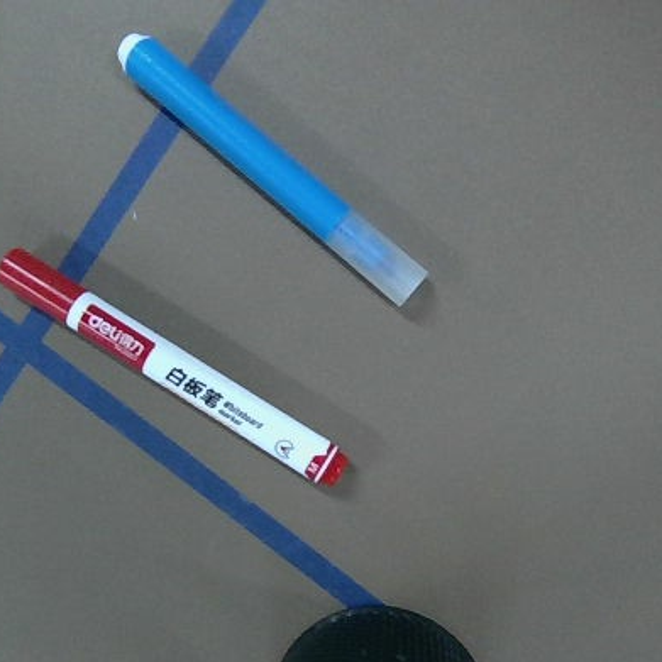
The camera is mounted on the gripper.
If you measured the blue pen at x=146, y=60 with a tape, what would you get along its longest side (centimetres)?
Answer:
13.3
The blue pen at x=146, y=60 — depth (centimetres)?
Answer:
27.0
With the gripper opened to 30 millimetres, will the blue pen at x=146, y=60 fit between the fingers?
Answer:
Yes
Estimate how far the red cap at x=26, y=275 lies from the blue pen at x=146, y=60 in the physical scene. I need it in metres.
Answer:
0.087
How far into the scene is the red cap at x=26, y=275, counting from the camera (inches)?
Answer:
11.1
